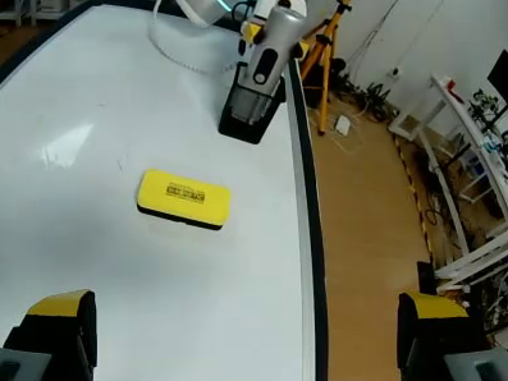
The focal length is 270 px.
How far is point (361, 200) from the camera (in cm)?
164.4
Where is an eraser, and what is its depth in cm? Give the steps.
Location: (183, 197)
Endpoints: (138, 188), (229, 211)
Span in pixels = sqrt((229 - 138)^2 + (211 - 188)^2) = 94 px
Actual span ≈ 11.1 cm
Depth = focal length * actual span / span in pixels = 270 * 11.1 / 94 = 31.9 cm
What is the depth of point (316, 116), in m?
1.986
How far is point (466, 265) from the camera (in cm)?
128.8
